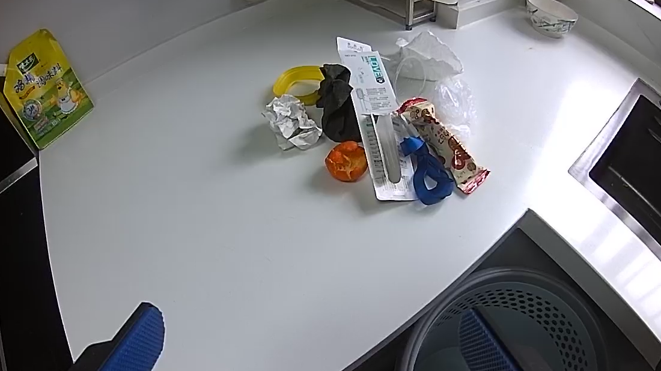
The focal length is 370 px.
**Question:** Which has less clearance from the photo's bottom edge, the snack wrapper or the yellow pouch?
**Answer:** the snack wrapper

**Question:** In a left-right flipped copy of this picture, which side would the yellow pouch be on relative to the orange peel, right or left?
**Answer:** right

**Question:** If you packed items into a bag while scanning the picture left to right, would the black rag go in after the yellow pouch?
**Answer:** yes

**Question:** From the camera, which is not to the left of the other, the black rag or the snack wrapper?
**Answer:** the snack wrapper

